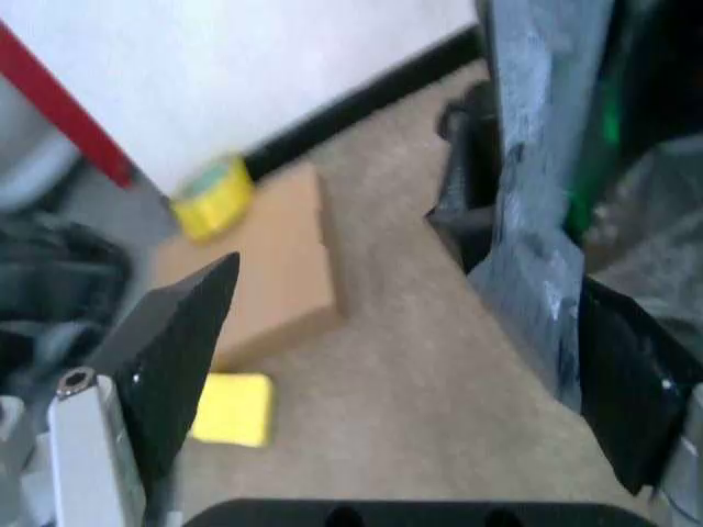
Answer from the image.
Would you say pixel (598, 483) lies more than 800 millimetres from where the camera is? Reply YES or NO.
NO.
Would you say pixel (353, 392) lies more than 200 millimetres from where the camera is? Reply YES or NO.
YES.
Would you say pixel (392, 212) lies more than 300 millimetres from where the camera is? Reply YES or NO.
YES.
